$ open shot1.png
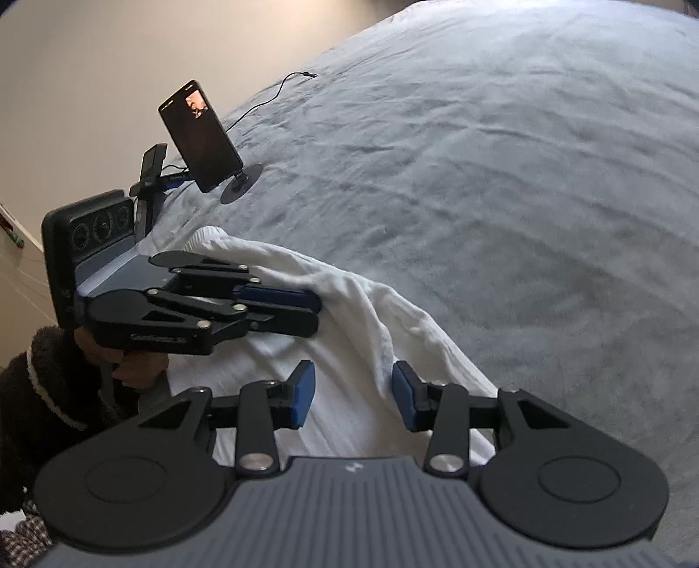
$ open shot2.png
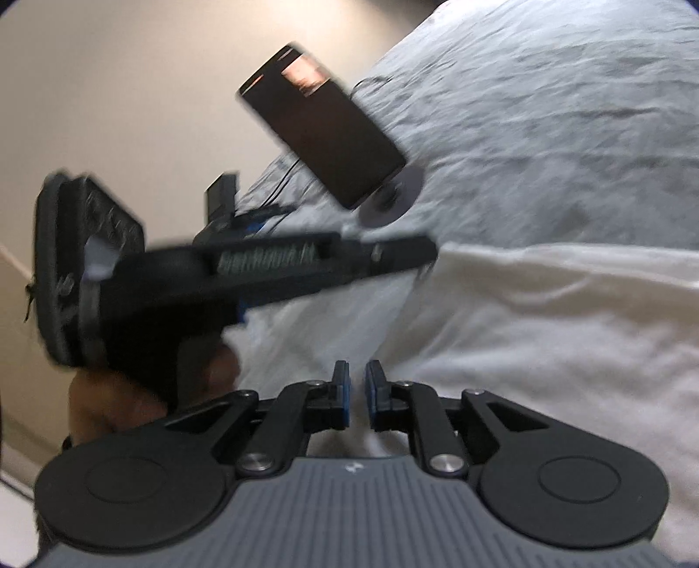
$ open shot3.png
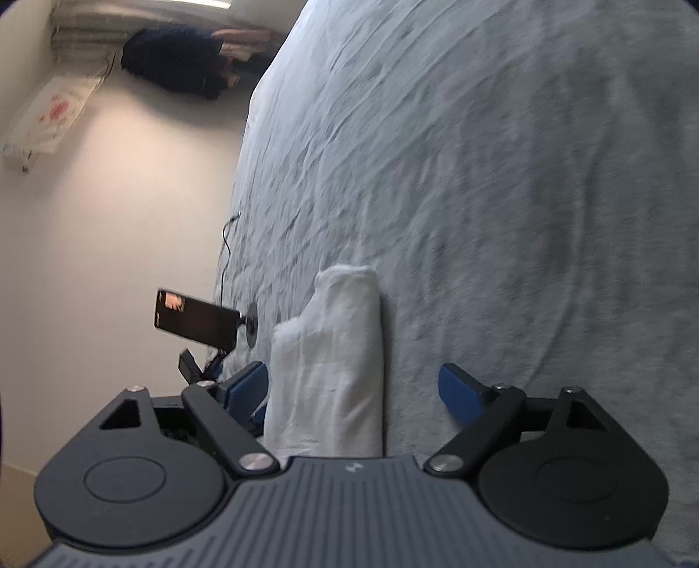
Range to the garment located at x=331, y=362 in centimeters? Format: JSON {"answer_cm": 22.2}
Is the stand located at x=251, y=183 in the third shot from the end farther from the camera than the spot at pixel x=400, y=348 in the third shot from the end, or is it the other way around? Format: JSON {"answer": "stand located at x=251, y=183 in the third shot from the end"}
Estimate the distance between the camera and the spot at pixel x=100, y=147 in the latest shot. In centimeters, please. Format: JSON {"answer_cm": 162.6}
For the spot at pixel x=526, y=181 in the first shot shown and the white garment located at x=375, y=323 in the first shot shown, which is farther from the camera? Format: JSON {"answer": "spot at pixel x=526, y=181 in the first shot shown"}
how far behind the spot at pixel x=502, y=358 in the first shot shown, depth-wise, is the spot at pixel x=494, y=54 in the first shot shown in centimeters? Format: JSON {"answer_cm": 24.1}
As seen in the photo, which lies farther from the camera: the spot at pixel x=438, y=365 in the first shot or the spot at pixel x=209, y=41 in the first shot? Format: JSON {"answer": "spot at pixel x=209, y=41 in the first shot"}
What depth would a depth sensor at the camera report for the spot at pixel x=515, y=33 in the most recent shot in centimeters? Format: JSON {"answer_cm": 12.6}
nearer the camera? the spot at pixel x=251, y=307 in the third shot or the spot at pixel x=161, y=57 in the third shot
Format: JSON {"answer": "spot at pixel x=251, y=307 in the third shot"}
